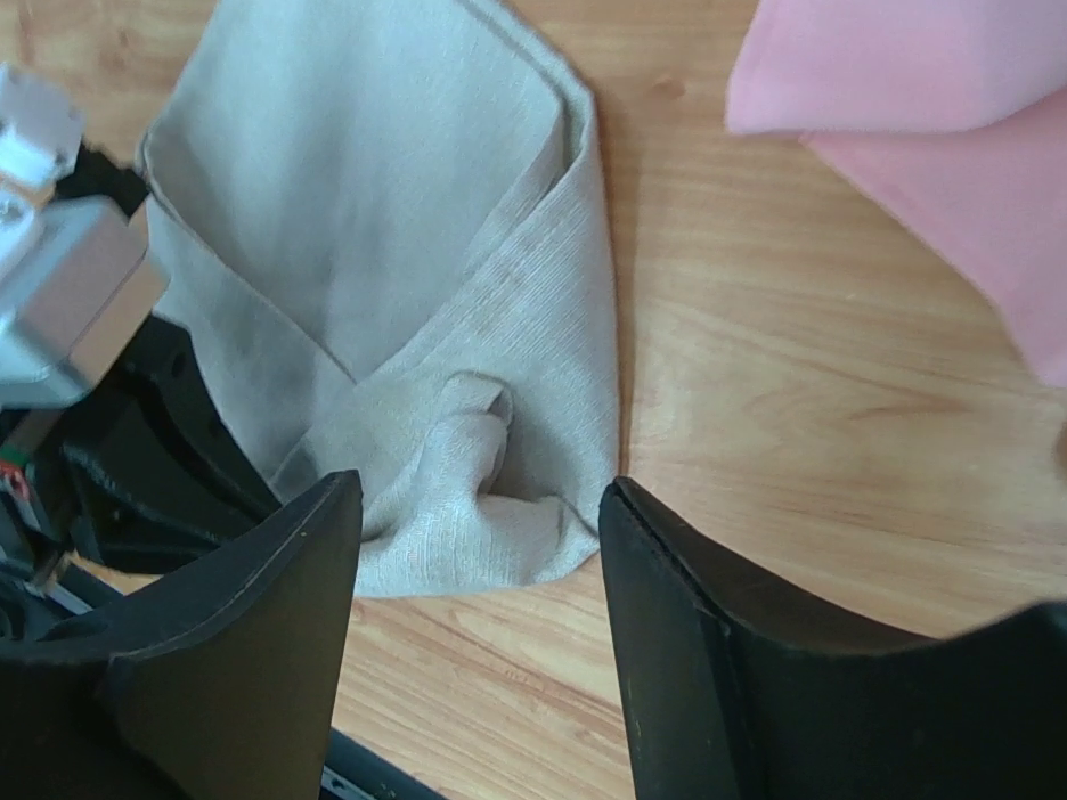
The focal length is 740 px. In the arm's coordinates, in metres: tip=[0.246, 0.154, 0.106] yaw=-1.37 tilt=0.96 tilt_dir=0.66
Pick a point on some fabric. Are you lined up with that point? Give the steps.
Fabric: at (368, 152)
Where the gripper would land if lowered straight down: (640, 449)
Offset right in the picture ≈ -0.105 m
Offset up in the picture ≈ 0.106 m
Picture right, in the arm's axes = (cos(yaw), sin(yaw)) = (cos(-1.37), sin(-1.37)) = (0.199, -0.980)
Picture up, in the arm's axes = (-sin(yaw), cos(yaw)) = (0.980, 0.199)
Move = offset right · picture right + offset up · picture up = -0.105 · (0.199, -0.980) + 0.106 · (0.980, 0.199) = (0.083, 0.124) m
New position = tip + move = (0.246, 0.154) + (0.083, 0.124) = (0.329, 0.278) m
Distance to move = √(0.083² + 0.124²) = 0.149 m
Lined up (within 0.02 m)? 0.149 ≥ 0.02, so no
